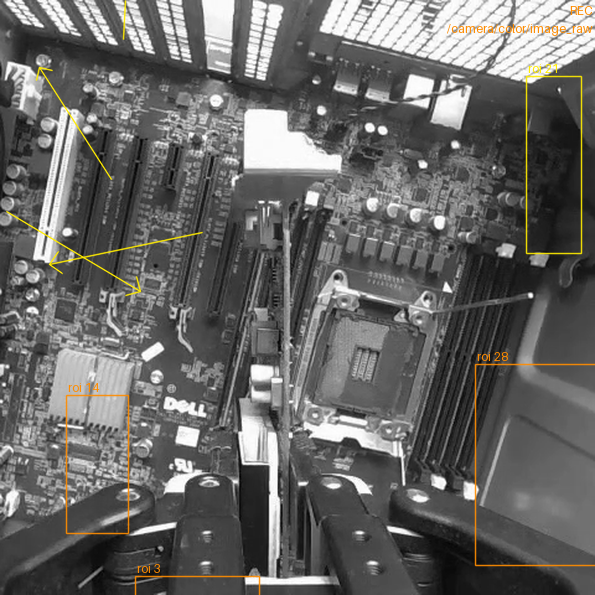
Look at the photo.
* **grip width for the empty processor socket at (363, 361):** 48 mm
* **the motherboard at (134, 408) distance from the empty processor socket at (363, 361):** 142 mm
